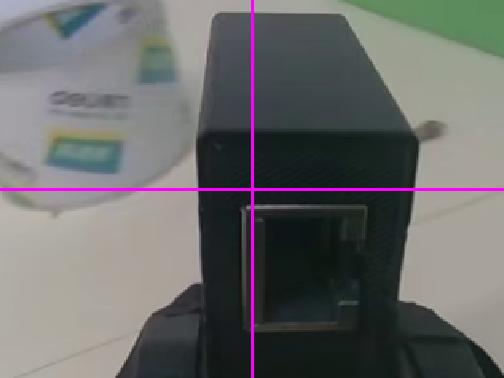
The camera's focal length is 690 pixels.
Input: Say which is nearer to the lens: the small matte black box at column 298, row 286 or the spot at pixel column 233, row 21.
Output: small matte black box at column 298, row 286
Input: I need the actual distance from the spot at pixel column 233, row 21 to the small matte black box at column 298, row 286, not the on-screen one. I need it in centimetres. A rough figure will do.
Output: 5
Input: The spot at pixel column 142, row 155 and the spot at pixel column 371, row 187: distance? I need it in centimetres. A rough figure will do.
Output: 23
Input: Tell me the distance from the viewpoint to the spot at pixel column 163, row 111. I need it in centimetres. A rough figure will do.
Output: 30
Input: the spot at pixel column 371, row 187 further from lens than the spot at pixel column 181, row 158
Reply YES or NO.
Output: NO
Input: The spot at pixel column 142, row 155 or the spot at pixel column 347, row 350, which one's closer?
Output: spot at pixel column 347, row 350
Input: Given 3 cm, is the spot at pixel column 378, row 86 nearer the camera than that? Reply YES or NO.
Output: NO
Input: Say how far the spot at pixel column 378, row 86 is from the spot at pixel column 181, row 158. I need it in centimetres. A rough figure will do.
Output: 24
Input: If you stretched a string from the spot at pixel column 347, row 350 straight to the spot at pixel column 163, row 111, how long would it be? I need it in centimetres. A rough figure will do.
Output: 23
